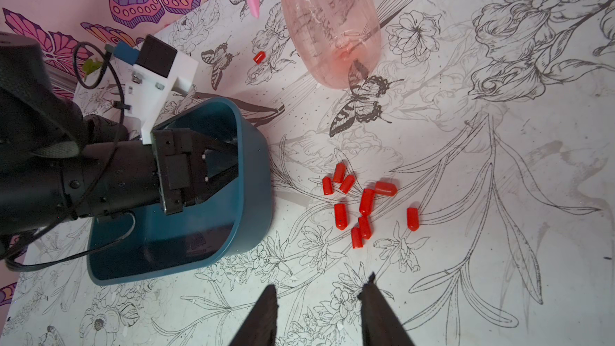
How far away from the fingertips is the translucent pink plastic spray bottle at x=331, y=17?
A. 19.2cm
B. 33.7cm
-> A
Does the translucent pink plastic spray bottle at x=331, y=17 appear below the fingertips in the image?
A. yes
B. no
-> B
